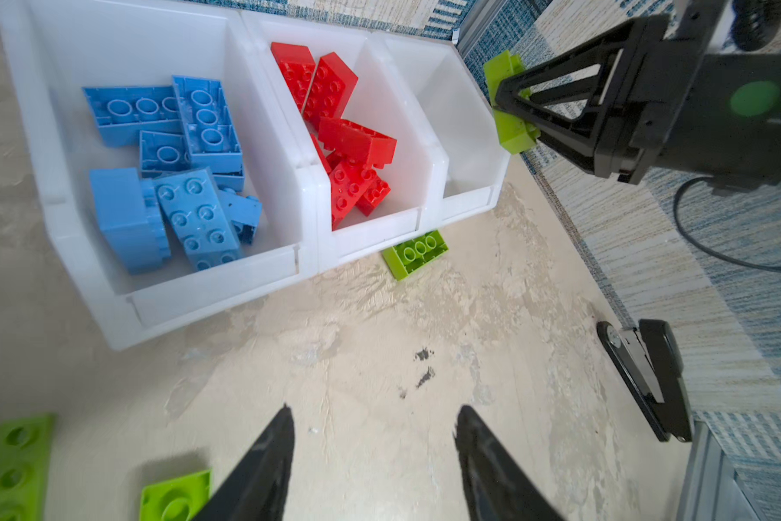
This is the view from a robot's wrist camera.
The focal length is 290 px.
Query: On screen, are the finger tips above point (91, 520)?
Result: Yes.
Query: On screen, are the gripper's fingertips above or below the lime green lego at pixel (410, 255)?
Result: The gripper's fingertips appear below the lime green lego at pixel (410, 255) in the photo.
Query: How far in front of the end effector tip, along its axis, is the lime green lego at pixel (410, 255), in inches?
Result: Looks like 7 inches.
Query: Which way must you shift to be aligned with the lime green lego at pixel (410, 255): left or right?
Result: I'm going with right.
